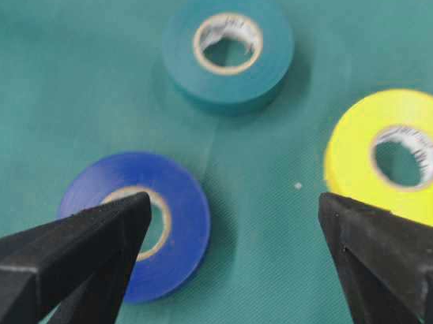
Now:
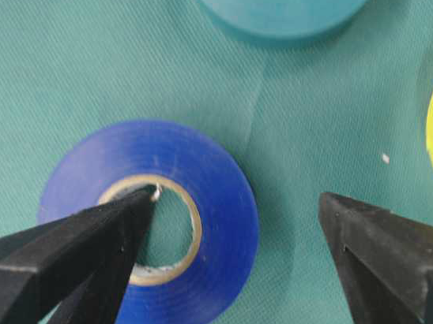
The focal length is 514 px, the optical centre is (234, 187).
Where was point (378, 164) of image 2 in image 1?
[293, 190]
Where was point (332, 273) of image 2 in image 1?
[262, 263]
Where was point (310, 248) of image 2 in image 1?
[247, 246]
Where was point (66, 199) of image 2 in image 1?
[78, 202]
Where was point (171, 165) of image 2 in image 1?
[151, 181]
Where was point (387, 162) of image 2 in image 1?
[299, 188]
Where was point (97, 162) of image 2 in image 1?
[101, 178]
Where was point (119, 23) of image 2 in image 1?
[121, 97]
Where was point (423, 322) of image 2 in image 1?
on the gripper
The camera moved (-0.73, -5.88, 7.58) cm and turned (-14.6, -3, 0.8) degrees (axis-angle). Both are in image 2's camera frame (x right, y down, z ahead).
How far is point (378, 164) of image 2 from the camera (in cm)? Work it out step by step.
Match in image 1: (293, 190)
Lens distortion: small
Without the rotation = (293, 190) rotated by (14.6, 3, -0.8) degrees = (322, 55)
Disparity in y = 55 - 164 = -109 px
Pixels from centre = 55 - 187 = -132 px
Depth = (focal length · move down - pixels from centre · move ahead) / disparity = (514 · (-5.88) - (-132) · 7.58) / (-109) = (-3022.32 - (-1000.56)) / (-109) = -2021.76 / (-109) = 18.5 cm
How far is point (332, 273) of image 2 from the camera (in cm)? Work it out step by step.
Match in image 1: (262, 263)
Lens distortion: small
Without the rotation = (262, 263) rotated by (14.6, 3, -0.8) degrees = (289, 131)
Disparity in y = 131 - 273 = -142 px
Pixels from centre = 131 - 187 = -56 px
Depth = (focal length · move down - pixels from centre · move ahead) / disparity = (514 · (-5.88) - (-56) · 7.58) / (-142) = (-3022.32 - (-424.48)) / (-142) = -2597.84 / (-142) = 18.3 cm
